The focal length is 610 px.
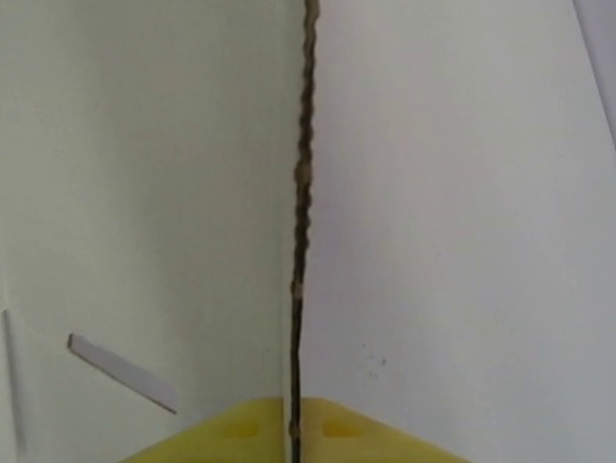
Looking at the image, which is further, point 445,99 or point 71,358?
point 445,99

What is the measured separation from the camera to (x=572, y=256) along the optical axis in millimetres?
378

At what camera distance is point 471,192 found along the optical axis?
1.066ft

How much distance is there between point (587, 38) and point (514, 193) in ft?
0.527

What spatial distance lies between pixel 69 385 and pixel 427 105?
0.215 m

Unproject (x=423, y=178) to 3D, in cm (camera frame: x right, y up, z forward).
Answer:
(5.7, 2.7, 30.4)

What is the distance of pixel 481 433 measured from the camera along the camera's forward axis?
314mm

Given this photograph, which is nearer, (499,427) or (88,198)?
(88,198)

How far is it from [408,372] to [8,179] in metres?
0.193

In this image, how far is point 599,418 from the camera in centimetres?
37.9

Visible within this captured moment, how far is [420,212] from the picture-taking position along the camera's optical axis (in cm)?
30.0

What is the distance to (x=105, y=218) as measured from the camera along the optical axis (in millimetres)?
177

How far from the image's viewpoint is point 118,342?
0.590ft

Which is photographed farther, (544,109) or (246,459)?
(544,109)

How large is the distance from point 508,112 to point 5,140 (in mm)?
276

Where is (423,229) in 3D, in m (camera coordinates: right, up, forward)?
(0.056, 0.001, 0.300)

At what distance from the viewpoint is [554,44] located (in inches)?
15.30

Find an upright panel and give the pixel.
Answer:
(304,127)
